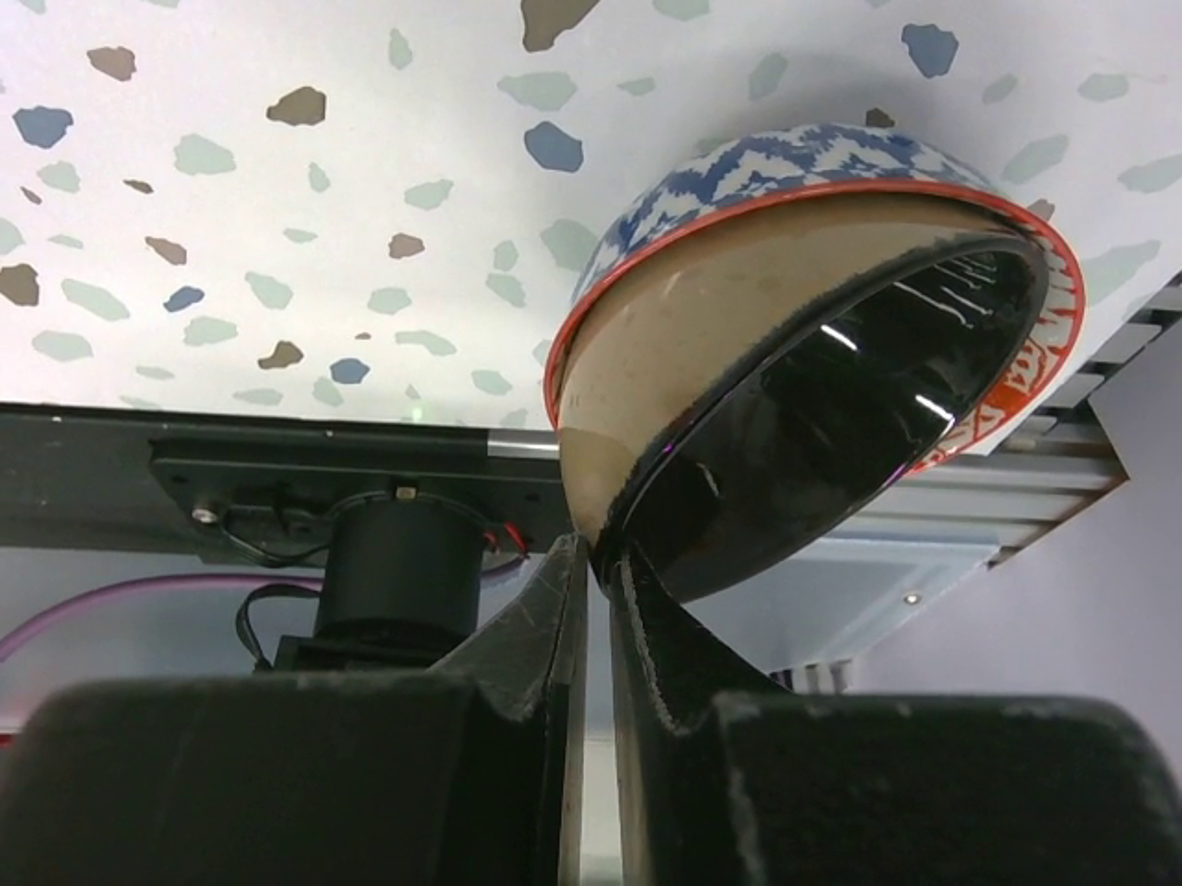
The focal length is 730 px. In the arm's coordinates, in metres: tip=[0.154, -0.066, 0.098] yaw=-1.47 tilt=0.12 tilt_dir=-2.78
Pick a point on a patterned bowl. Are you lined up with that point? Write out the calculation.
Patterned bowl: pixel (687, 296)
Spot straight below the gripper: (590, 234)
Offset right in the image ≈ 0.016 m
Offset up in the image ≈ 0.047 m (as if seen from straight overhead; perspective puts the point's pixel below the landing spot)
Image right, in the arm's axes = (cos(yaw), sin(yaw)) = (cos(-1.47), sin(-1.47)) = (0.101, -0.995)
Image up, in the arm's axes = (-sin(yaw), cos(yaw)) = (0.995, 0.101)
Move = offset right × image right + offset up × image up = 0.016 × (0.101, -0.995) + 0.047 × (0.995, 0.101) = (0.048, -0.011) m
Goal = tip + move = (0.154, -0.066) + (0.048, -0.011) = (0.202, -0.077) m
Distance to move = √(0.048² + (-0.011)²) = 0.049 m
Lined up (within 0.02 m)? 0.049 ≥ 0.02, so no
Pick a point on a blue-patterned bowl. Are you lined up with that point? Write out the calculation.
Blue-patterned bowl: pixel (819, 161)
Spot straight below the gripper: (590, 234)
Offset right in the image ≈ 0.040 m
Offset up in the image ≈ 0.056 m
Image right, in the arm's axes = (cos(yaw), sin(yaw)) = (cos(-1.47), sin(-1.47)) = (0.101, -0.995)
Image up, in the arm's axes = (-sin(yaw), cos(yaw)) = (0.995, 0.101)
Move = offset right × image right + offset up × image up = 0.040 × (0.101, -0.995) + 0.056 × (0.995, 0.101) = (0.060, -0.034) m
Goal = tip + move = (0.154, -0.066) + (0.060, -0.034) = (0.214, -0.100) m
Distance to move = √(0.060² + (-0.034)²) = 0.069 m
Lined up (within 0.02 m)? 0.069 ≥ 0.02, so no
